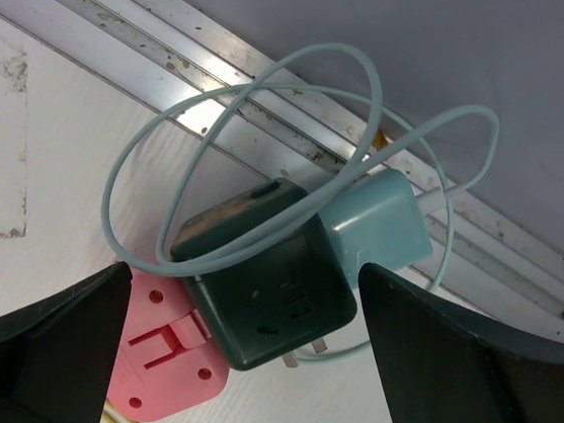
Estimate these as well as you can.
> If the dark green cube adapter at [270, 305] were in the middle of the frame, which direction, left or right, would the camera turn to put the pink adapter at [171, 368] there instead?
left
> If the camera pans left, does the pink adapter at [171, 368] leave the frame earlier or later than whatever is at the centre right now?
later
